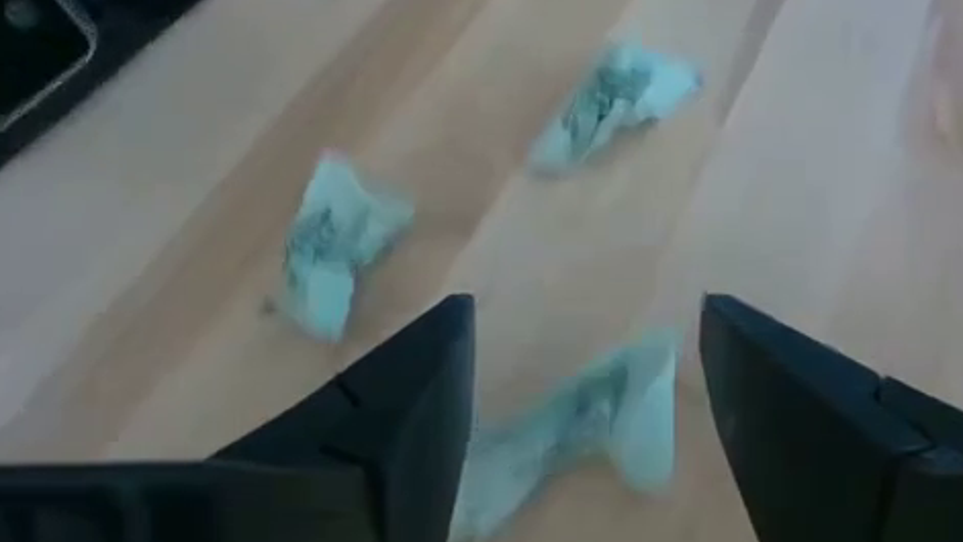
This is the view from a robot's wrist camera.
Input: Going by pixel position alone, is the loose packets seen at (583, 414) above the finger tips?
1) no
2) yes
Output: 1)
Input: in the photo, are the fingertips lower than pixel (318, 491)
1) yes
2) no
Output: 2)
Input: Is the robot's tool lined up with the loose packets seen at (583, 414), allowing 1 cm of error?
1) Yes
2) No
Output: 2)
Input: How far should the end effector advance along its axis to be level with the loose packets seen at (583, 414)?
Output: 1.4 cm
